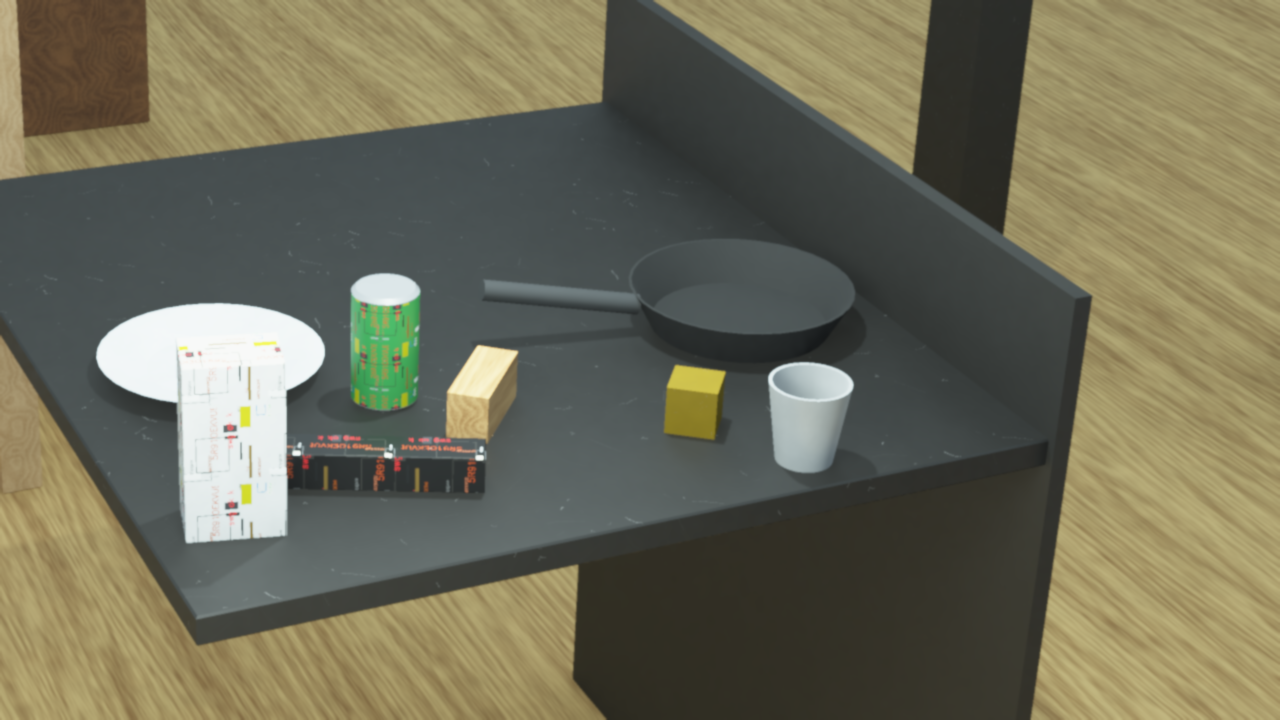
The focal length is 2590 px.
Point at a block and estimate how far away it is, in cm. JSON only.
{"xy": [482, 393], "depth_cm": 246.7}
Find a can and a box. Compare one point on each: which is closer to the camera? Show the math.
Can: at (384, 342), depth ≈ 248.9 cm
Box: at (232, 436), depth ≈ 224.8 cm
Comparison: 224.8 < 248.9
Closer: box
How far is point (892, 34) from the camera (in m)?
6.38
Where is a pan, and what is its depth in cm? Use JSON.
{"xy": [716, 298], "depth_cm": 279.7}
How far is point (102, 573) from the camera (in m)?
3.92
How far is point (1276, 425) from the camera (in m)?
4.58
